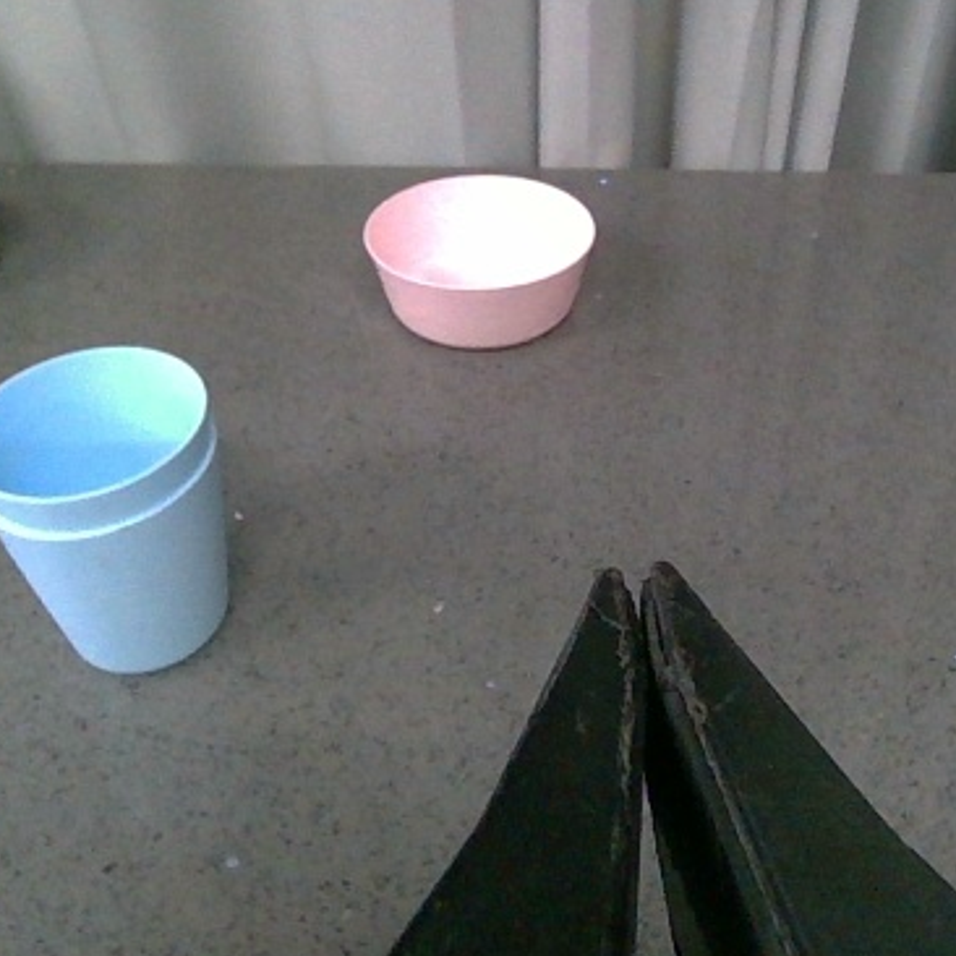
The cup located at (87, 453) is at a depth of 37.1 centimetres.
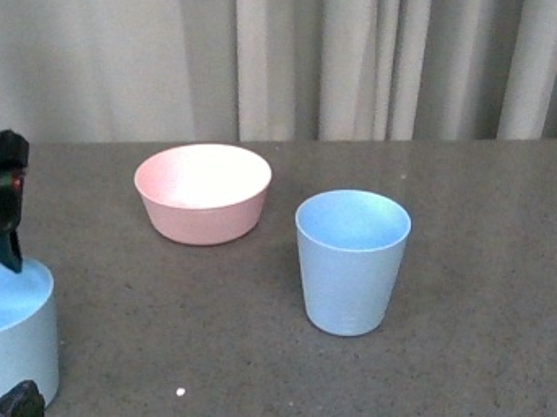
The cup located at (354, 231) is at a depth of 47.4 centimetres.
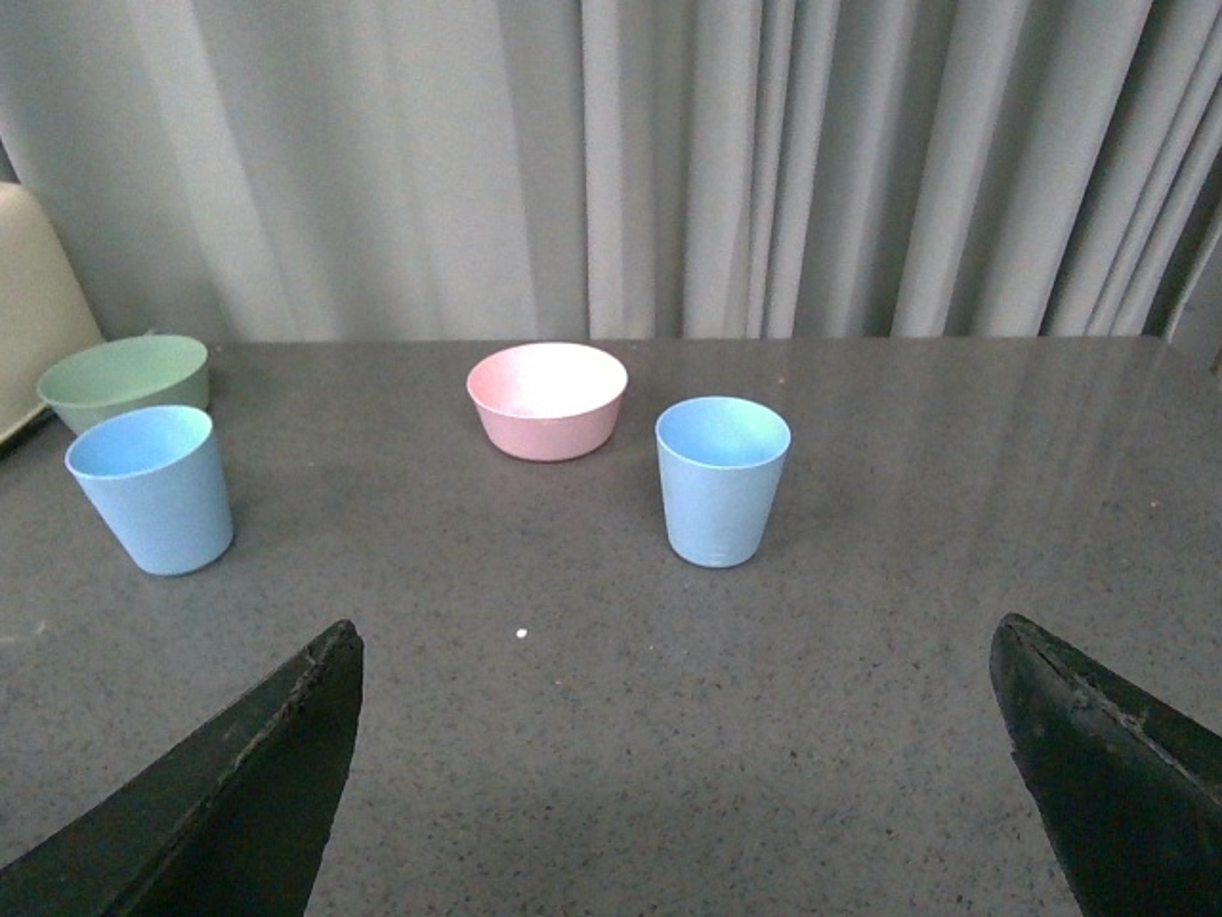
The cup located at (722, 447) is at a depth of 47.7 centimetres.
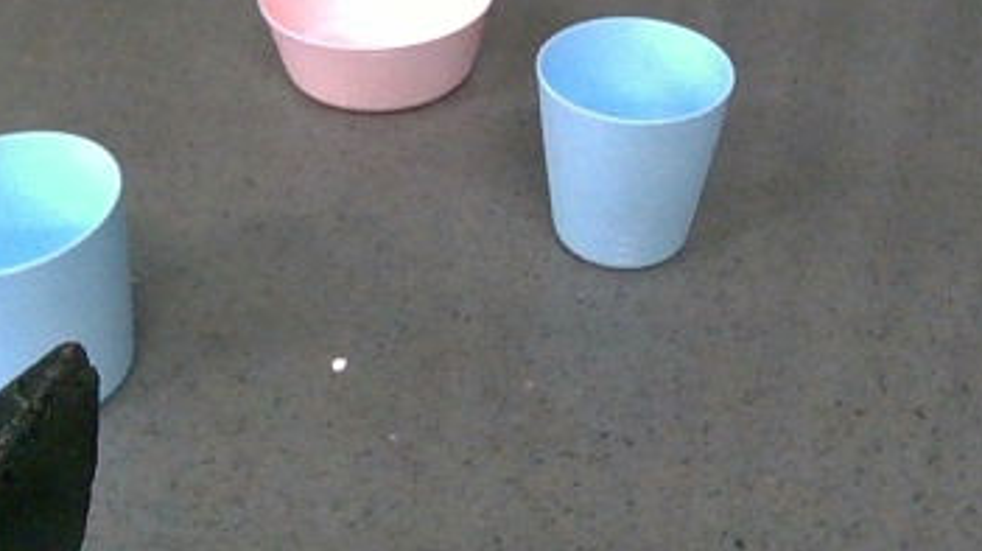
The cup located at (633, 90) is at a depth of 47.5 centimetres.
